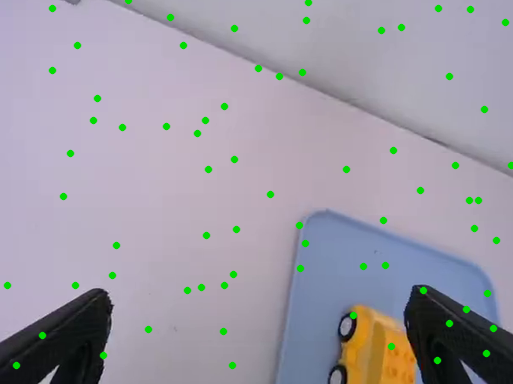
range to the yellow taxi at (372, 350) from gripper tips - 243 mm.
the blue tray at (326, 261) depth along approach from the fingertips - 221 mm.
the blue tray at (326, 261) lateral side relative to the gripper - Right.
